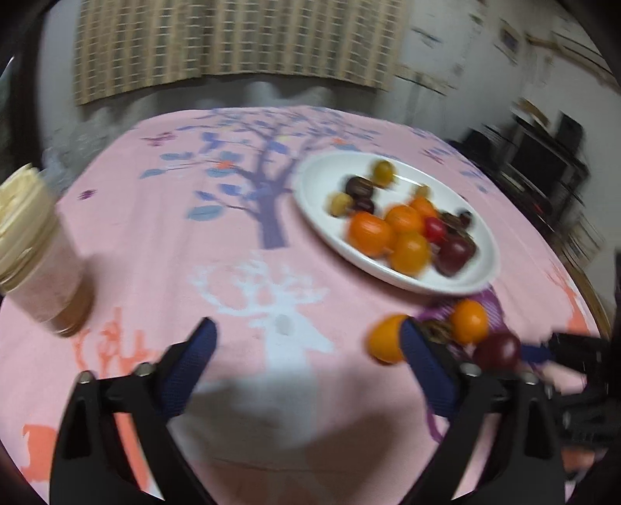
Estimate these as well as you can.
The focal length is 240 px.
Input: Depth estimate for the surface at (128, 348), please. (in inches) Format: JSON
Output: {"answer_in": 4.9}
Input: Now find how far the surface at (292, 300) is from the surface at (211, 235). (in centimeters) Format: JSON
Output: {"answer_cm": 10.2}
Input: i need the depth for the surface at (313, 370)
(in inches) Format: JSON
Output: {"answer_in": 5.7}
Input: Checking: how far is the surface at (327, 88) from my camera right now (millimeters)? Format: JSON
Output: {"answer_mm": 882}
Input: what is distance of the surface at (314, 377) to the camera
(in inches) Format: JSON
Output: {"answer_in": 5.6}
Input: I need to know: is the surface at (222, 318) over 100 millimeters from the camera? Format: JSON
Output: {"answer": true}
